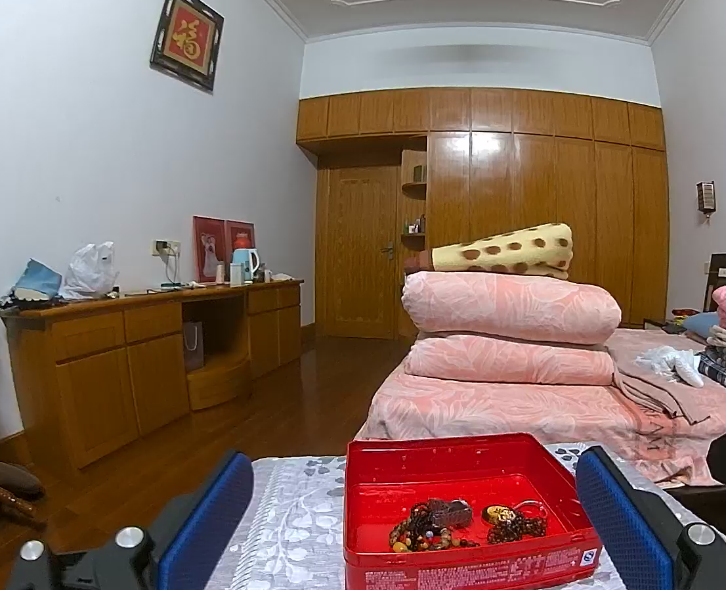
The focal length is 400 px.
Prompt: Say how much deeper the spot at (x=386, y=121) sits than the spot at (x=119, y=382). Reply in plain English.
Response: 2.15 meters, approximately.

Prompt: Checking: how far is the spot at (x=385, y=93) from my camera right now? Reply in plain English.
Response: 3.56 meters.

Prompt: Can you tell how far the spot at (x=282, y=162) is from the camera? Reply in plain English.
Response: The camera is 3.63 meters from the spot at (x=282, y=162).

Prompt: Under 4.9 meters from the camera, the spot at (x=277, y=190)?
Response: Yes.

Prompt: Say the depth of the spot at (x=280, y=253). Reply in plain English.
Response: 3.68 meters or so.

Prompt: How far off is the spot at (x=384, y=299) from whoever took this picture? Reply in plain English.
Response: 4.13 meters.

